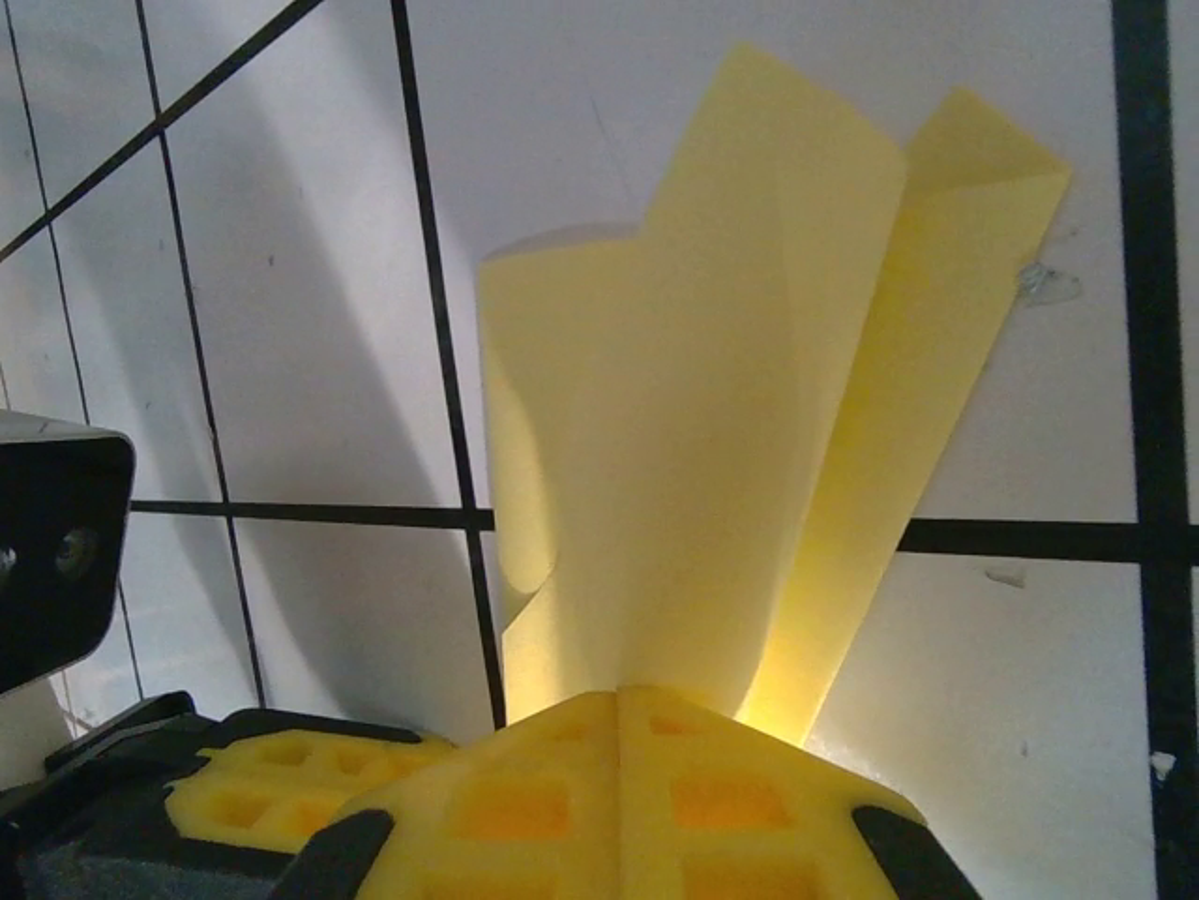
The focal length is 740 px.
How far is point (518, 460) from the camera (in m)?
0.121
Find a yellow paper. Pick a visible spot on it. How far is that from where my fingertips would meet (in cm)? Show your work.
Where the fingertips would meet: pixel (615, 731), depth ≈ 9.3 cm
Yellow paper: pixel (984, 192), depth ≈ 7.4 cm
Ahead = object depth - fingertip depth = 7.4 - 9.3 = -1.9 cm
Right of the fingertips ≈ 3.7 cm
Down from the fingertips ≈ -6.1 cm
Distance = √(ahead² + right² + down²) = √((-1.9)² + 3.7² + (-6.1)²) = 7.4 cm
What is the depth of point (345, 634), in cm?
16.8
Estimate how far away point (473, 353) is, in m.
0.126
